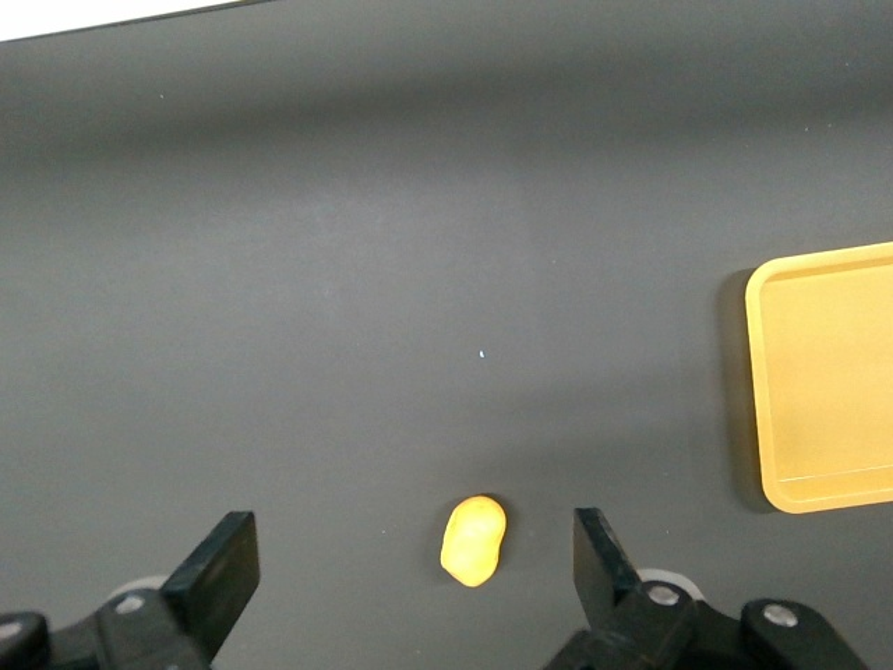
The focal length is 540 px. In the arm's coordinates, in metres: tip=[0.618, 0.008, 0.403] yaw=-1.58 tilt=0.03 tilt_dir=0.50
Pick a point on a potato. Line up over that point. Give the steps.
Potato: pixel (476, 526)
Going straight down, the gripper lands at: (447, 376)
Gap right in the image: about 0.026 m
Gap up in the image: about -0.149 m
Image right, in the arm's axes = (cos(yaw), sin(yaw)) = (cos(-1.58), sin(-1.58)) = (-0.009, -1.000)
Image up, in the arm's axes = (-sin(yaw), cos(yaw)) = (1.000, -0.009)
Move = gap right * image right + gap up * image up = 0.026 * (-0.009, -1.000) + (-0.149) * (1.000, -0.009) = (-0.149, -0.025) m
Goal = tip + move = (0.618, 0.008) + (-0.149, -0.025) = (0.469, -0.017) m
Distance to move = sqrt((-0.149)^2 + (-0.025)^2) = 0.151 m
Already lined up (within 0.02 m)? 0.151 >= 0.02, so no
